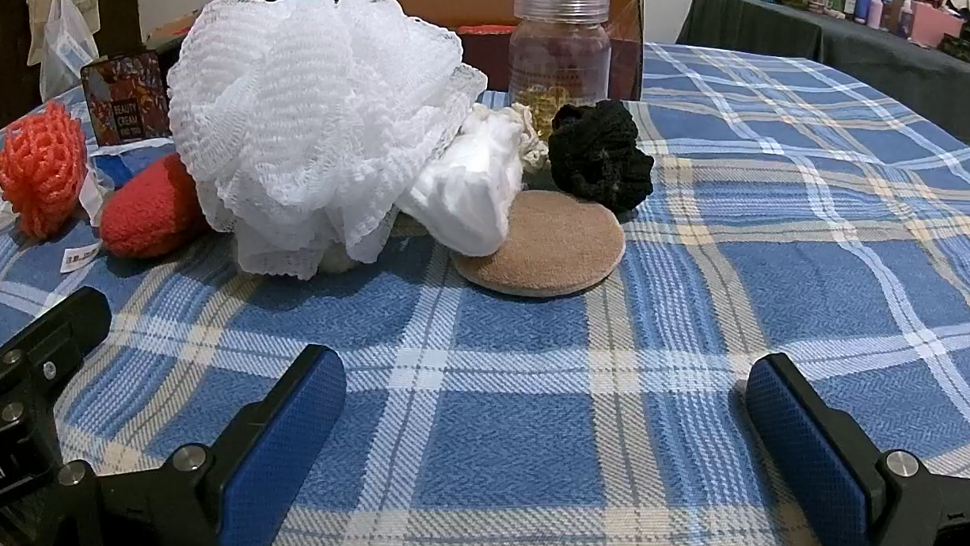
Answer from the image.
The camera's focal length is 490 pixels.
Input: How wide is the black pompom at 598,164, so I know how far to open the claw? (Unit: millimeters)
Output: 34mm.
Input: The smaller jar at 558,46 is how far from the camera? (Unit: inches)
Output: 7.5in.
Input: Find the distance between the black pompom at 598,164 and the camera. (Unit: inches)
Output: 6.5in.
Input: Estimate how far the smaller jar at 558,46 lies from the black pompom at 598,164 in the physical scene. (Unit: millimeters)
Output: 58mm.
